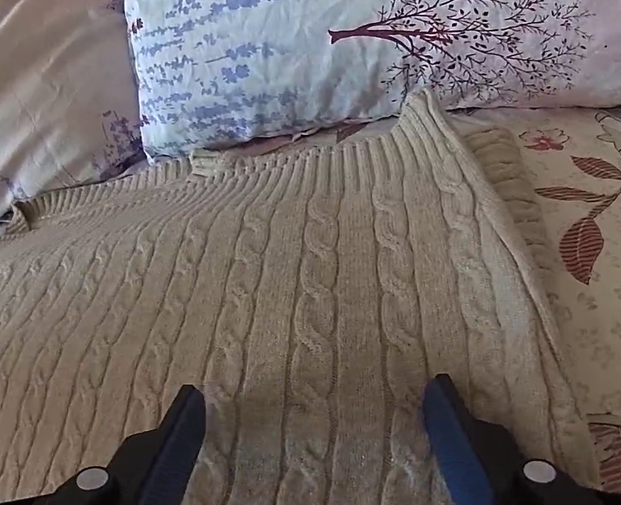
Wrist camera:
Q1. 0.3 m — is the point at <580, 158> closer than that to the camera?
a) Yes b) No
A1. a

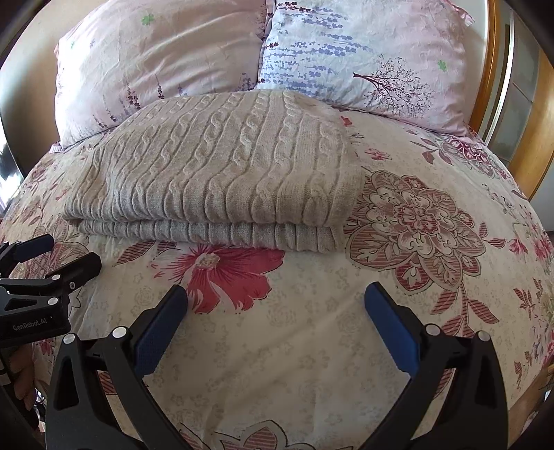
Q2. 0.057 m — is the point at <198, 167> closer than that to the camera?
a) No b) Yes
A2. a

